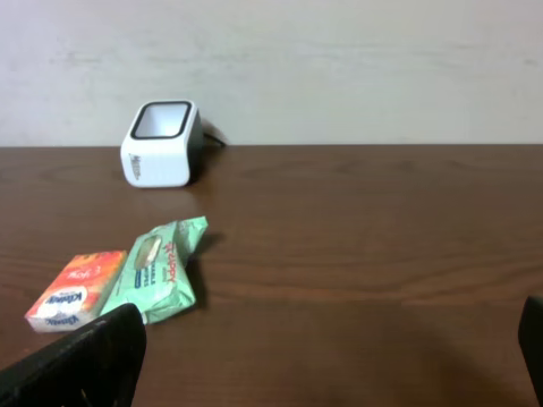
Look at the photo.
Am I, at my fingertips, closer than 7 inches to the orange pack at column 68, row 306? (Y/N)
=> N.
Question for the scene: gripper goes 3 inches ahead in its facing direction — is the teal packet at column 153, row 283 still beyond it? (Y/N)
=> Y.
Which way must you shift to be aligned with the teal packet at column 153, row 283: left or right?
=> Left.
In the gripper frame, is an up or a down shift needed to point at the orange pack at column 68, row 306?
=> Down.
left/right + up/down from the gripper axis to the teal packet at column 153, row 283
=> Left: 5.4 inches / down: 4.3 inches.
